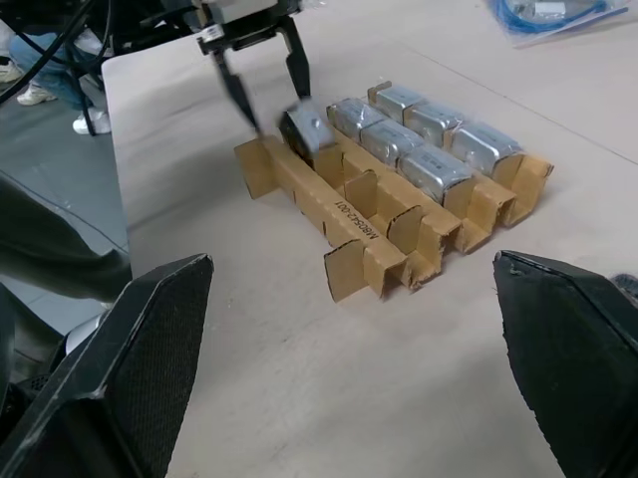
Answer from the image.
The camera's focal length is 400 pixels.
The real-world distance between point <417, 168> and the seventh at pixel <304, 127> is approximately 9.5 cm.
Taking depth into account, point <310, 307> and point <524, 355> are 17.8 cm apart.
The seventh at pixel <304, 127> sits 30.3 cm from the camera.
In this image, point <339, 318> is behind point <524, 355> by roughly 16.1 cm.
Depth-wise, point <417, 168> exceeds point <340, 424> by 5.9 cm.
